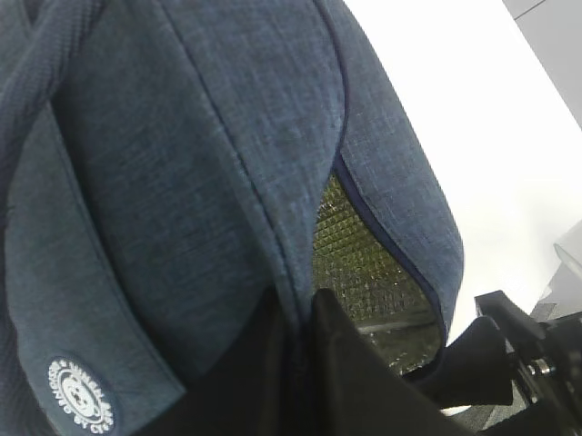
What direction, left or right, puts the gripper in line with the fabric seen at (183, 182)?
Pretty sure it's left.
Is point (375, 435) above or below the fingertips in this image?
Point (375, 435) appears below the fingertips in the image.
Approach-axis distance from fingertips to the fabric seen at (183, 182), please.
I'd say 0.5 centimetres.
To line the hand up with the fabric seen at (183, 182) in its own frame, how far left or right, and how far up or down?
Move 3.0 centimetres to the left and 3.9 centimetres up.
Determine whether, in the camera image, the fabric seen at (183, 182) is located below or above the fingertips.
The fabric seen at (183, 182) appears above the fingertips in the camera image.
